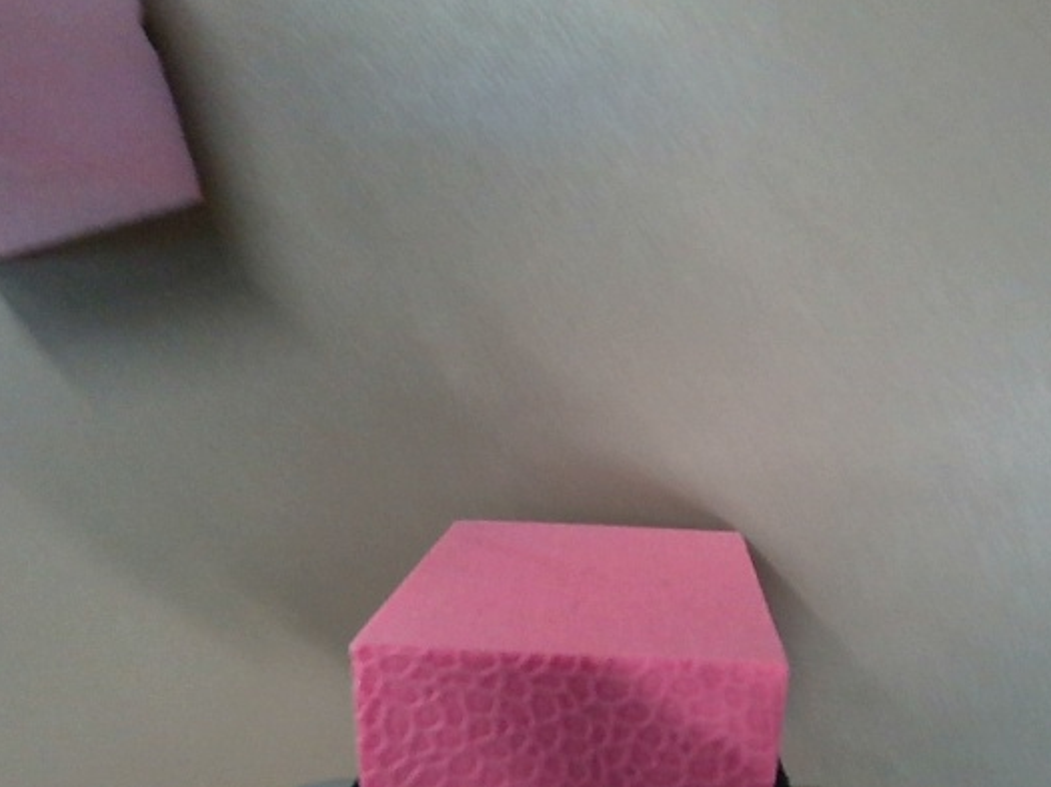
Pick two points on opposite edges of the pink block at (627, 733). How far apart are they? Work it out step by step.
Real size ≈ 5.7 cm
Opposite edges: (359, 733), (777, 733)
Size in pixels = 777 − 359 = 418 px
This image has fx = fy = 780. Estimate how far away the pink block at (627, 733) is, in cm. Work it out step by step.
Depth = focal length × real size ÷ size in pixels = 780 × 5.7 ÷ 418 = 10.6 cm
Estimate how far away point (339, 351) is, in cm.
16.6
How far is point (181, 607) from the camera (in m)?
0.185
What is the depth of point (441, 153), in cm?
15.4
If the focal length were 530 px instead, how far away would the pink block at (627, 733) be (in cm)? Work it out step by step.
Depth = focal length × real size ÷ size in pixels = 530 × 5.7 ÷ 418 = 7.2 cm
